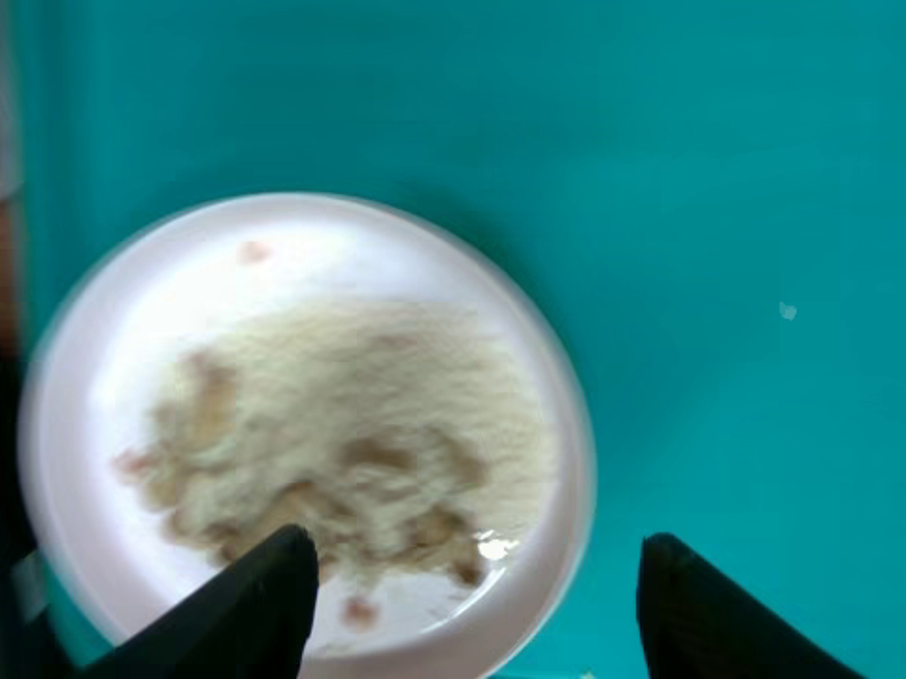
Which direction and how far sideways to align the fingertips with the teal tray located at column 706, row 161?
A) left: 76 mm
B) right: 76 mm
B)
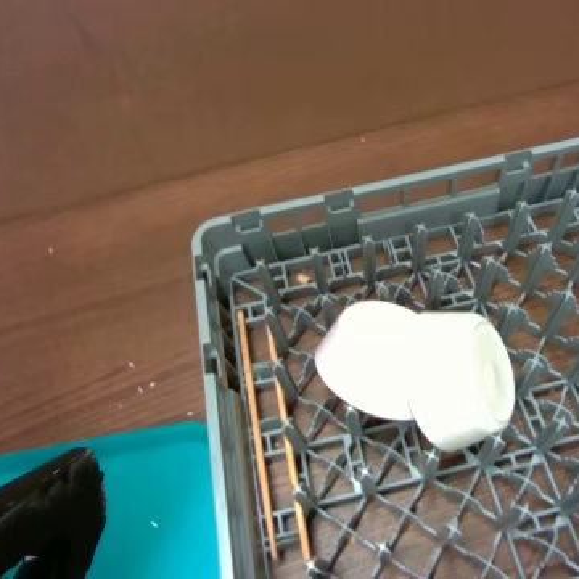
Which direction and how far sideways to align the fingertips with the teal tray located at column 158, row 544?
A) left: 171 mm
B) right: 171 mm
A)
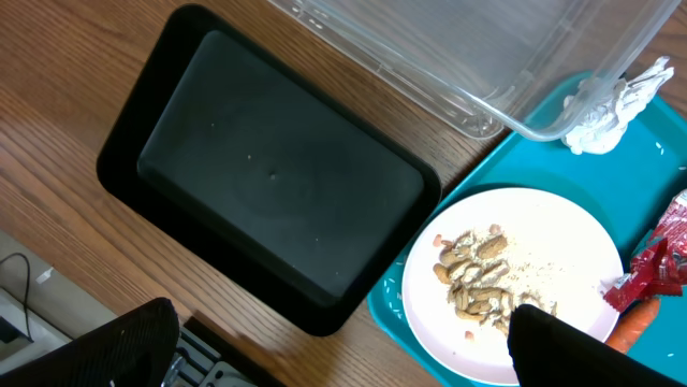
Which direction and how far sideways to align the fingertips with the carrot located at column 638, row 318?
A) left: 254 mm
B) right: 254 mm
B)
